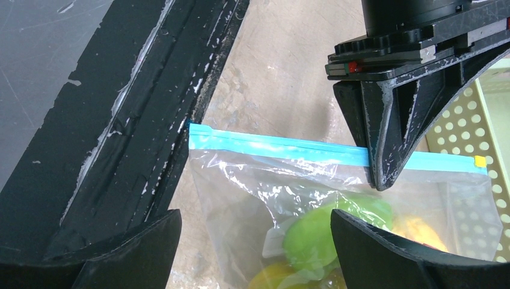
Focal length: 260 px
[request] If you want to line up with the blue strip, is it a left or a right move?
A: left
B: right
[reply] A
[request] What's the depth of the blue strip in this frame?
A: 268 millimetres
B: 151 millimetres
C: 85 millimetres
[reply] B
